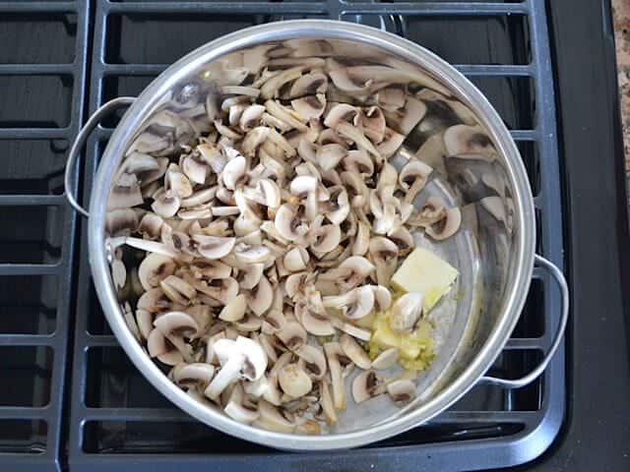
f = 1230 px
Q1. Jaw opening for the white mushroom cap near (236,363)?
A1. 3.3 cm

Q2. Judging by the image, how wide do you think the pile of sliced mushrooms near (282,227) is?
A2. 21.8 cm

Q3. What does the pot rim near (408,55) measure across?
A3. 27.0 cm

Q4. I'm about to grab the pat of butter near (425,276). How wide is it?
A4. 3.7 cm

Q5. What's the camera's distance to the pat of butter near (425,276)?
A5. 81.8 cm

